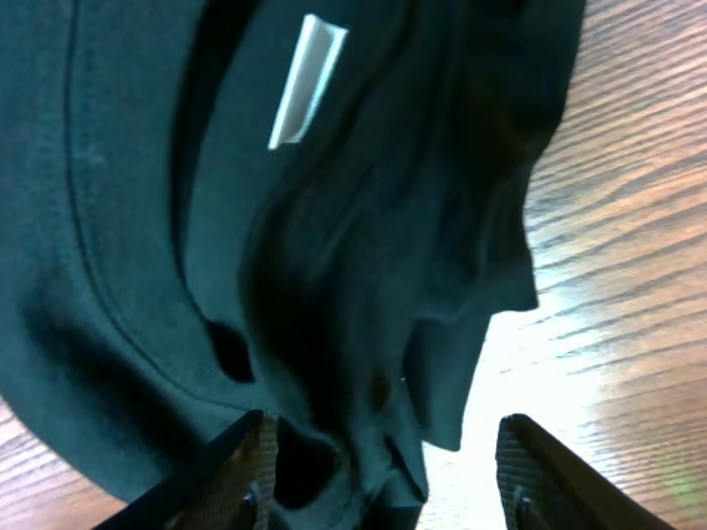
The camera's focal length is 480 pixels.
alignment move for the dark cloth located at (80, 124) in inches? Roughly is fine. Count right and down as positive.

-4, -2

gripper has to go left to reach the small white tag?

Yep

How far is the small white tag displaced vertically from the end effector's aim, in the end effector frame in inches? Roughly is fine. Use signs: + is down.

-2

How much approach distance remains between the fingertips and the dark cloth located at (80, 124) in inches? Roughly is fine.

4

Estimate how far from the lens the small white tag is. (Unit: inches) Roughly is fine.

6

